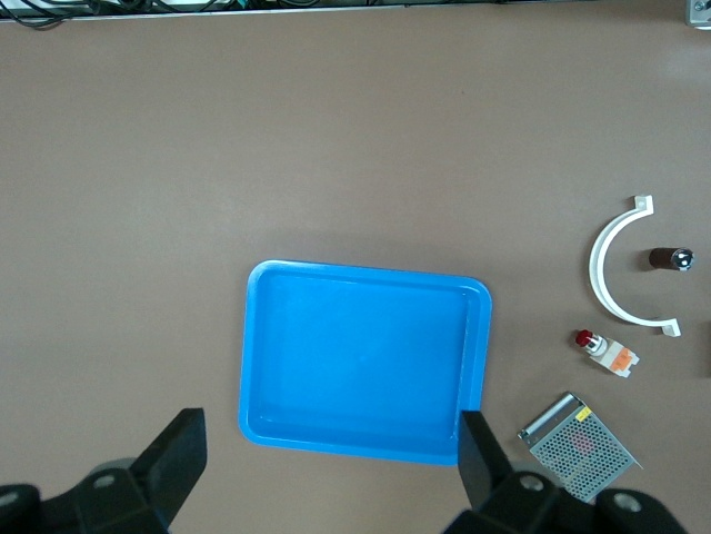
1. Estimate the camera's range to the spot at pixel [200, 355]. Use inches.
24.8 in
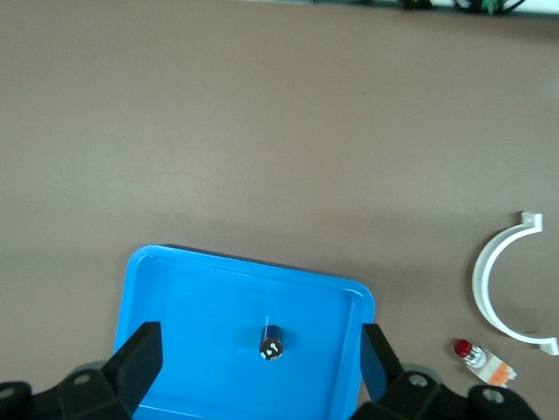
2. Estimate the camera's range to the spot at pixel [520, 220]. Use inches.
18.7 in
